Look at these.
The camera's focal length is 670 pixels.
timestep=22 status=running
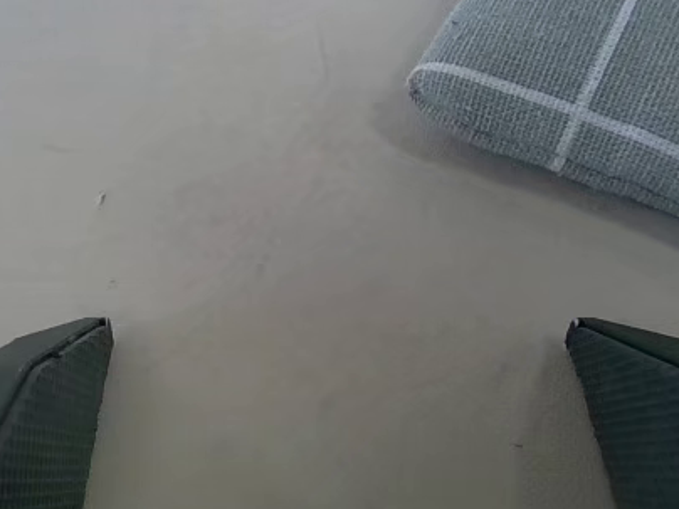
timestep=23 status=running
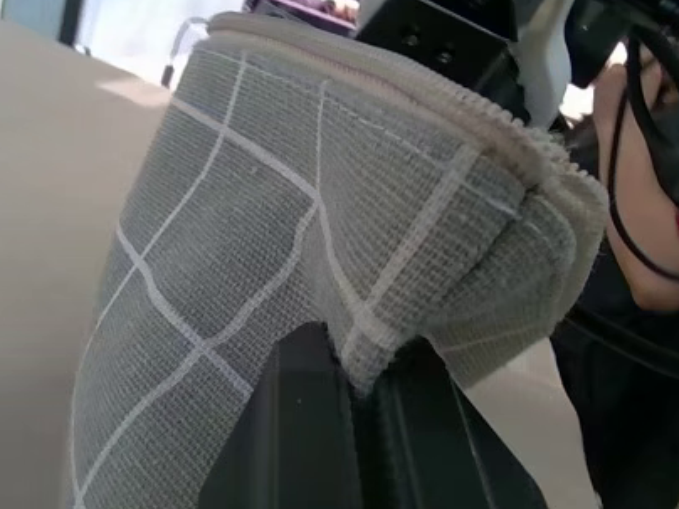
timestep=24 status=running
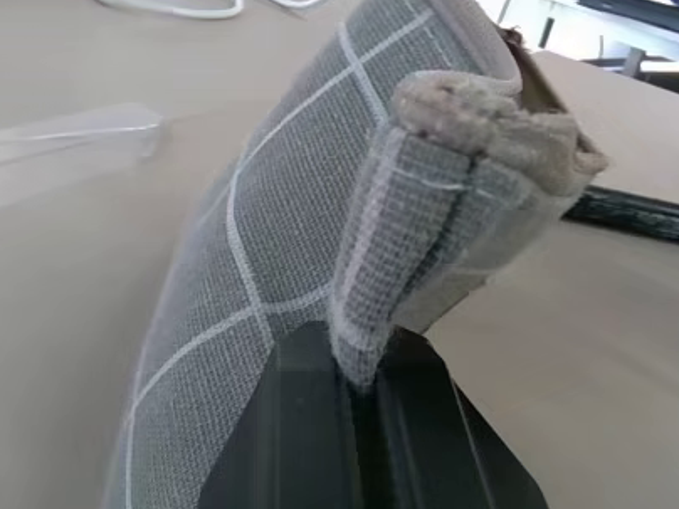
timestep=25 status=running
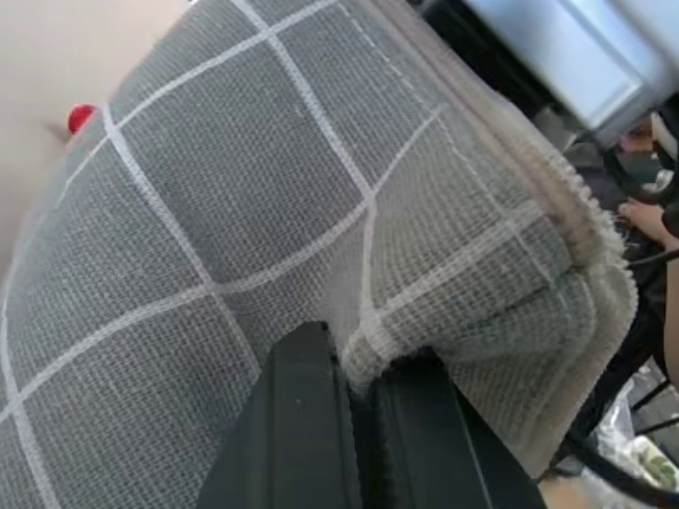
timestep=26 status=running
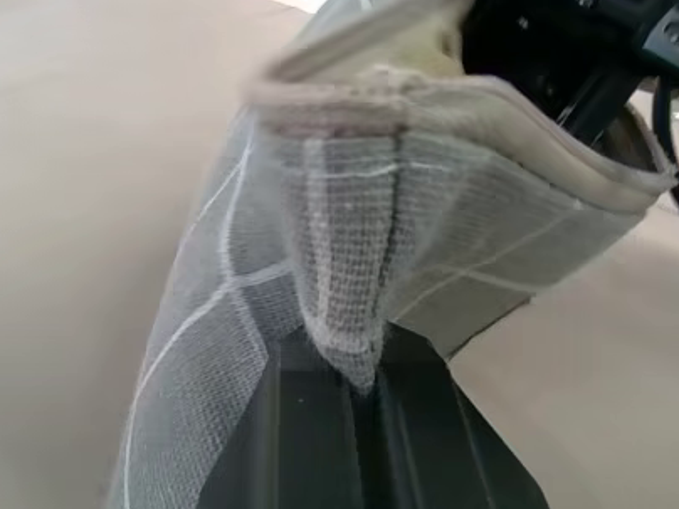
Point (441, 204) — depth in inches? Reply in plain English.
I'd say 2.7 in.
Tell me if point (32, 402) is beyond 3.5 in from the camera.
Yes
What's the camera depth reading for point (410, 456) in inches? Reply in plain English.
Close to 2.5 in.
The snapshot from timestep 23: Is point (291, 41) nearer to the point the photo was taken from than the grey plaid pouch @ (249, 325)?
No
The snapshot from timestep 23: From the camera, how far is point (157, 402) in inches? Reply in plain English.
I'd say 4.3 in.
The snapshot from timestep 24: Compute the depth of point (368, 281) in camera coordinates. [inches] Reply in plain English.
Approximately 2.8 in.
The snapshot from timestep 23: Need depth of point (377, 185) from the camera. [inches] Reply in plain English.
Point (377, 185) sits about 3.3 in away.
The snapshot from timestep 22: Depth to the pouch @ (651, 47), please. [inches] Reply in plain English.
I'd say 4.6 in.
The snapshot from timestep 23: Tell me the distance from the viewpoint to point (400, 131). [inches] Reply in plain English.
I'd estimate 3.2 in.
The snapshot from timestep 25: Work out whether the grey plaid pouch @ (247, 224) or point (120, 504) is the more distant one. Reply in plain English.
I think the grey plaid pouch @ (247, 224).
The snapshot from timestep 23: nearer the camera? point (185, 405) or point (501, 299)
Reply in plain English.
Should be point (501, 299).
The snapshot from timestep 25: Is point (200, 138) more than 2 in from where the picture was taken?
Yes
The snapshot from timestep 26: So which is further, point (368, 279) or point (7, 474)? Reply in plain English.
Point (7, 474) is more distant.
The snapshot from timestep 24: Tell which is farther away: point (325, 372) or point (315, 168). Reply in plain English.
Point (315, 168) is farther.
